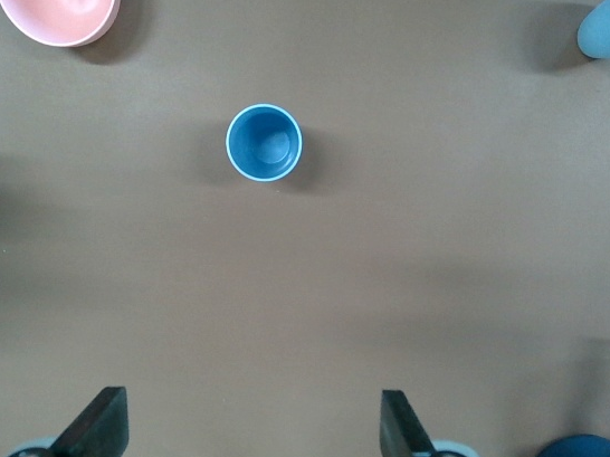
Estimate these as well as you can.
I'm wondering how far the surface at (484, 298) is from the surface at (600, 291). [cm] Roughly is fine.
Answer:
15 centimetres
Depth-wise, which is further back, the surface at (484, 298) or the glossy pink round bowl at (56, 5)?
Answer:
the surface at (484, 298)
Camera distance of the surface at (600, 291) (cm)? Roughly is fine.
Answer:
59 centimetres
What distance is the surface at (510, 105) from the camera at (cm)? Roughly is fine.
Answer:
55 centimetres
How far away from the viewer does the surface at (477, 422) sit (cm)? Roughly is fine.
Answer:
62 centimetres
I want to know how far the surface at (551, 107) is from the camera. [cm] Roughly is fine.
Answer:
55 centimetres
Quick check: how far is the surface at (510, 105) from the glossy pink round bowl at (56, 5) (cm)? Roughly is fine.
Answer:
56 centimetres
